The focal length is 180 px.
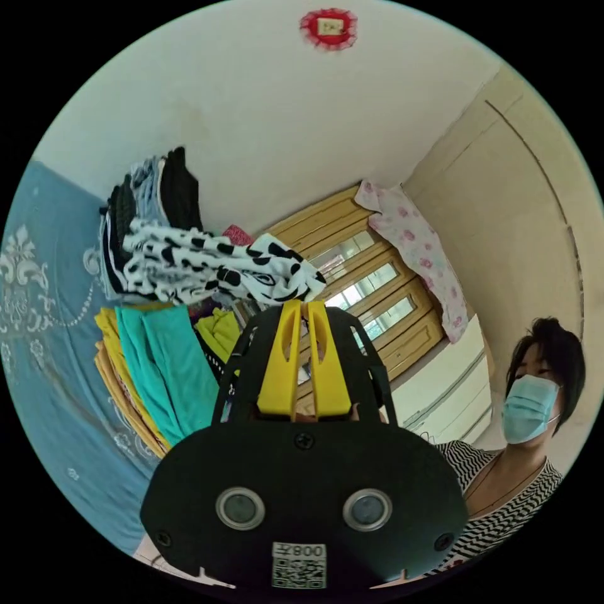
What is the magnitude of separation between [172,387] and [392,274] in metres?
2.153

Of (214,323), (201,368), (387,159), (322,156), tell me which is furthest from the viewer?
(387,159)

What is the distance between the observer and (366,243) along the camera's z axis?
1.858m

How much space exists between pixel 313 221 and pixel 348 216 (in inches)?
15.91

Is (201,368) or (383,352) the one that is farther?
(383,352)

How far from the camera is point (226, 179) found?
3.066 ft

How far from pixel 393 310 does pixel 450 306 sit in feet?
2.400

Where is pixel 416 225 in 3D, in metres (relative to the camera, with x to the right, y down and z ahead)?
(1.390, -1.019, 1.799)

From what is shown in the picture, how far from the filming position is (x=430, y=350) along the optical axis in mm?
1914

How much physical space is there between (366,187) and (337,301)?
4.684 feet

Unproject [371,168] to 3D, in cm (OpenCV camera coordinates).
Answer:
(78.4, -164.6, 161.5)

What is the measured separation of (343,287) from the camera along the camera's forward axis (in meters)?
1.868

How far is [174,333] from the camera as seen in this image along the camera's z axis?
0.518 meters

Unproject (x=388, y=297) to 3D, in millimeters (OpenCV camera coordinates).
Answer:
(959, -110, 1899)

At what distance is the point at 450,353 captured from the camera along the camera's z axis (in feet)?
5.887

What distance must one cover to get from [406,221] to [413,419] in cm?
256.1

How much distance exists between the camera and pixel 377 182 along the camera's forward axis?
2008 mm

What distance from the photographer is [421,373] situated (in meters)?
1.806

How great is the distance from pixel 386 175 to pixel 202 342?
282.2 centimetres

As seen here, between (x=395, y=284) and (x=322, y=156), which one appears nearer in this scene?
(x=322, y=156)

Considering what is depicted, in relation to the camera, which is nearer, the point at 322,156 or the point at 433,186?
the point at 322,156

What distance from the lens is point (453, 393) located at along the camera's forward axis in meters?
1.806

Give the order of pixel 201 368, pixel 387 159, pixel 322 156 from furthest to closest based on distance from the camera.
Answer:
pixel 387 159 > pixel 322 156 > pixel 201 368
